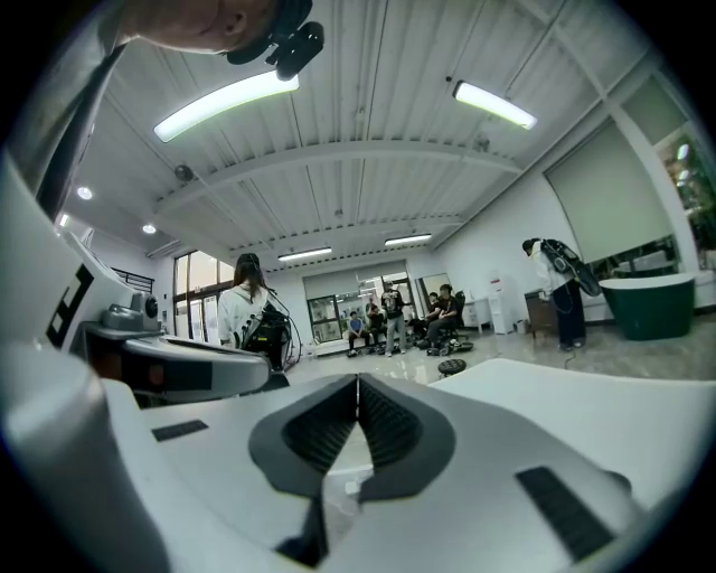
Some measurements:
range to the spot at (314,257) - 4.73 metres
the spot at (331,367) z distance from camera - 3.57 metres
camera-to-spot at (352,339) distance - 4.71 metres
depth to the spot at (436,177) - 2.36 metres
the spot at (436,177) ↔ the spot at (482,232) distance - 1.98 metres
the spot at (482,232)/the spot at (479,350) closer to camera - the spot at (479,350)
the spot at (209,260) depth from viewpoint - 5.36 metres
